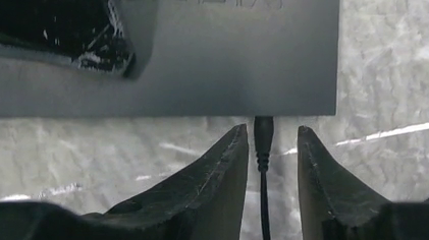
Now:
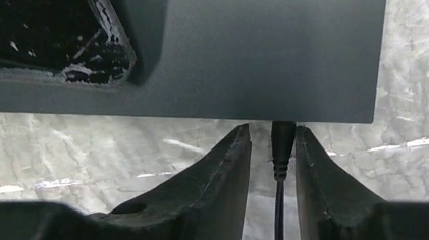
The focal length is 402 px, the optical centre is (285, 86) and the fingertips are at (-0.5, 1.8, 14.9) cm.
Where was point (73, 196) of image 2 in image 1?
[77, 201]
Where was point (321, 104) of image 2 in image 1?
[293, 101]
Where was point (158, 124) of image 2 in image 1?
[154, 130]
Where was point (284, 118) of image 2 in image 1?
[264, 113]
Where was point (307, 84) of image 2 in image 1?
[281, 85]
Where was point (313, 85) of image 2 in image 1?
[286, 85]
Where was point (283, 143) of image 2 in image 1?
[265, 137]
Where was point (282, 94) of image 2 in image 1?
[261, 93]
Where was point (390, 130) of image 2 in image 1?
[351, 126]
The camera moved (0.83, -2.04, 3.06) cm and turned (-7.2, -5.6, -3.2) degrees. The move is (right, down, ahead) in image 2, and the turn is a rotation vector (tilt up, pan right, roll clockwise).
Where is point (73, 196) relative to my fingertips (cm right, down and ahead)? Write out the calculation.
In image 1: (77, 201)
Lens distortion: small
With the camera's turn undone = (77, 201) rotated by (7.2, 5.6, 3.2) degrees = (125, 134)
Parallax in y = 134 − 196 = -62 px
Pixels from centre = 134 − 86 = 48 px
Depth = (focal length × move down − pixels from centre × move ahead) / parallax = (402 × (-2.04) − 48 × 3.06) / (-62) = (-820.08 − 146.88) / (-62) = -966.96 / (-62) = 15.6 cm
Right of the camera = (x − centre x) × depth / focal length = (73 − 285) × 15.6 / 402 = -8.2 cm
Down from the camera = (y − centre y) × depth / focal length = (196 − 86) × 15.6 / 402 = 4.3 cm
From the fingertips = (right, down, depth) − fingertips = (-8.2, 4.3, 15.6) − (-0.5, 1.8, 14.9) = (-7.7, 2.5, 0.7) cm
Would closing now pinch that exact spot? no
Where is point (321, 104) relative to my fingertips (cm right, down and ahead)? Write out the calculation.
In image 1: (293, 101)
Lens distortion: small
With the camera's turn undone = (293, 101) rotated by (7.2, 5.6, 3.2) degrees = (333, 52)
Parallax in y = 52 − 104 = -52 px
Pixels from centre = 52 − 86 = -34 px
Depth = (focal length × move down − pixels from centre × move ahead) / parallax = (402 × (-2.04) − (-34) × 3.06) / (-52) = (-820.08 − (-104.04)) / (-52) = -716.04 / (-52) = 13.8 cm
Right of the camera = (x − centre x) × depth / focal length = (321 − 285) × 13.8 / 402 = 1.2 cm
Down from the camera = (y − centre y) × depth / focal length = (104 − 86) × 13.8 / 402 = 0.6 cm
From the fingertips = (right, down, depth) − fingertips = (1.2, 0.6, 13.8) − (-0.5, 1.8, 14.9) = (1.7, -1.2, -1.1) cm
Would closing now pinch that exact spot? maybe
